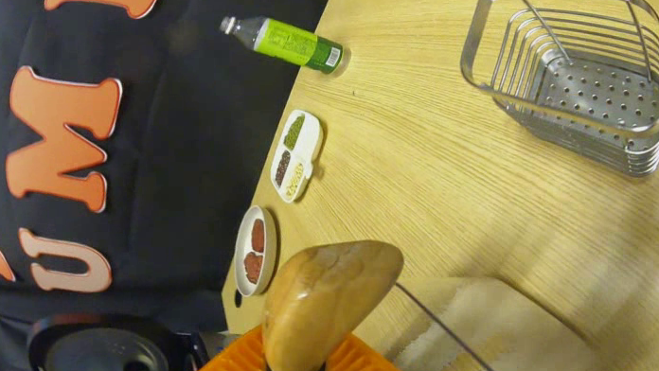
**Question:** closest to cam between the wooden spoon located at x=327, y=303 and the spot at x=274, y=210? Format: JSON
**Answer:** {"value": "wooden spoon located at x=327, y=303"}

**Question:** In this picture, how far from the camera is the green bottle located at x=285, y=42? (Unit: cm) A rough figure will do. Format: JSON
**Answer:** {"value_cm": 40}

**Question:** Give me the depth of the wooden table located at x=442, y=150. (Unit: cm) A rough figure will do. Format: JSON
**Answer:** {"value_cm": 28}

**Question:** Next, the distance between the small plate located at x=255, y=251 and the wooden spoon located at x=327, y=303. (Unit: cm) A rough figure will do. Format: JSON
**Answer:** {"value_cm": 58}

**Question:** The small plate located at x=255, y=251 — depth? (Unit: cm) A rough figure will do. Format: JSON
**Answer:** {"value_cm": 63}

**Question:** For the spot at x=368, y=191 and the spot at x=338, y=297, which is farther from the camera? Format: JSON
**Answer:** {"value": "spot at x=368, y=191"}

